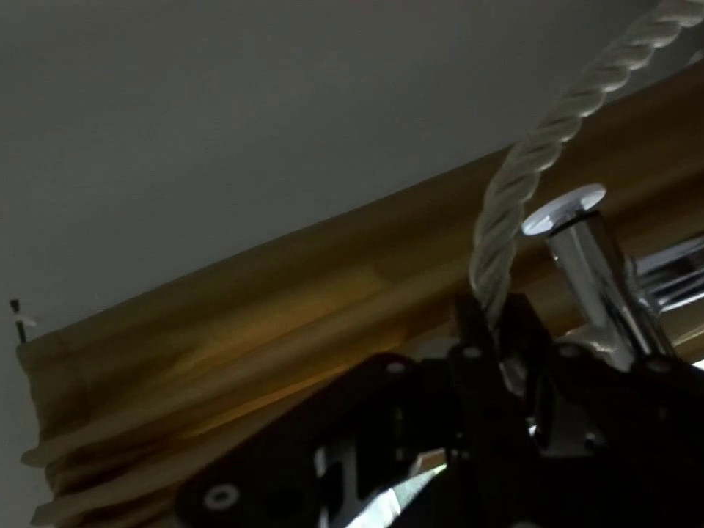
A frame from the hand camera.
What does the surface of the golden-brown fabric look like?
It hangs in soft, wavy folds.
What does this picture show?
A dim, tilted view of a black gripper near a white twisted rope and shiny metal fittings, with a golden-brown curtain and a grey surface behind.
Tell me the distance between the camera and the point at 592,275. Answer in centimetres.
20.7 centimeters
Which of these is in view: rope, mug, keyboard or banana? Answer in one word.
Rope
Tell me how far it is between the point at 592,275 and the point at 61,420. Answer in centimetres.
89.6 centimeters
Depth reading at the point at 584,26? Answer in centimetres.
123.1 centimeters
